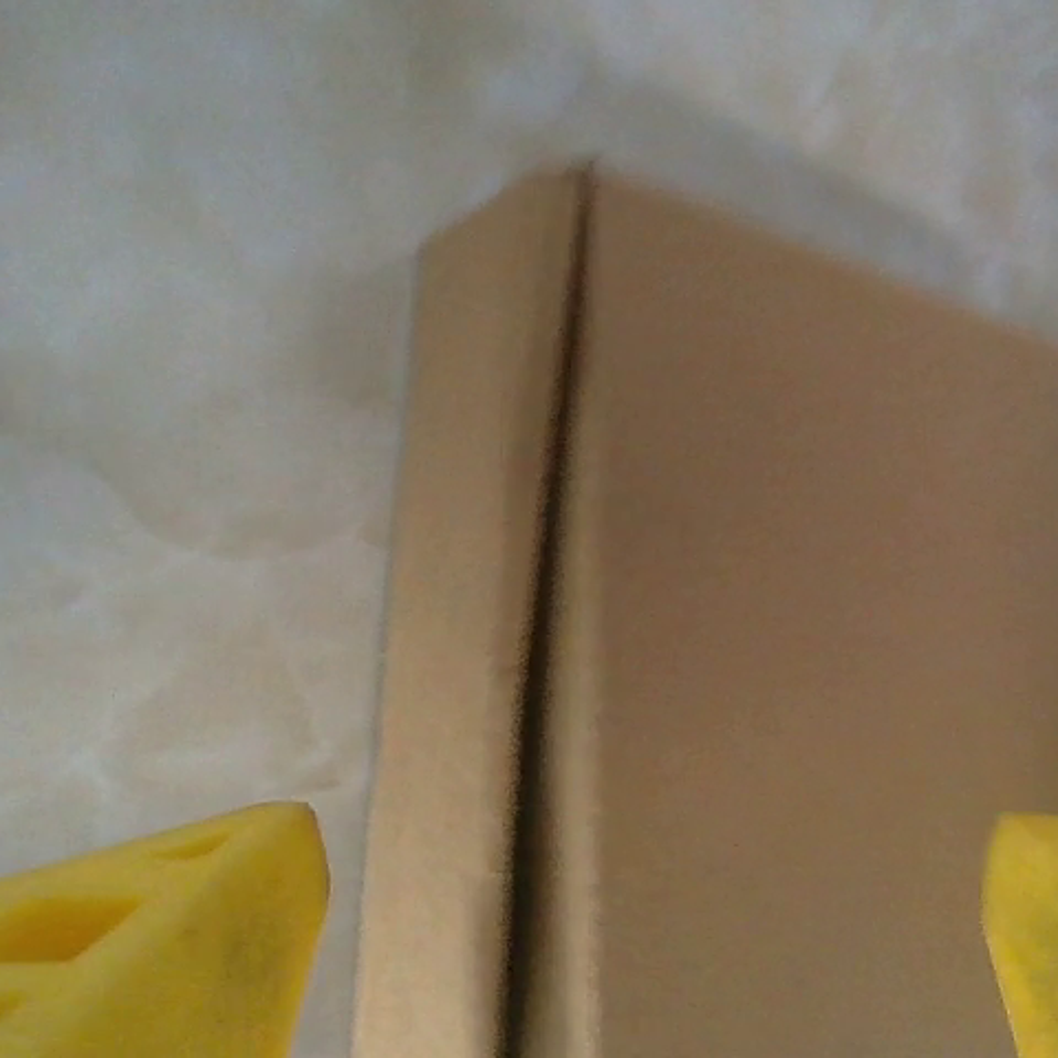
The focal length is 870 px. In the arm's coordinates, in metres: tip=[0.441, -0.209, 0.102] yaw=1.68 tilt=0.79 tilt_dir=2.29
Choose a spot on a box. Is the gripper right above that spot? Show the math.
Box: pixel (794, 662)
Where the gripper would land: (519, 787)
Offset right in the image ~ 0.044 m
Offset up in the image ~ 0.013 m
Image right, in the arm's axes = (cos(yaw), sin(yaw)) = (cos(1.68), sin(1.68)) = (-0.109, 0.994)
Image up, in the arm's axes = (-sin(yaw), cos(yaw)) = (-0.994, -0.109)
Move = offset right * image right + offset up * image up = 0.044 * (-0.109, 0.994) + 0.013 * (-0.994, -0.109) = (-0.018, 0.042) m
New position = tip + move = (0.441, -0.209) + (-0.018, 0.042) = (0.423, -0.167) m
Distance to move = sqrt((-0.018)**2 + 0.042**2) = 0.046 m
Lined up (within 0.02 m)? 0.046 >= 0.02, so no
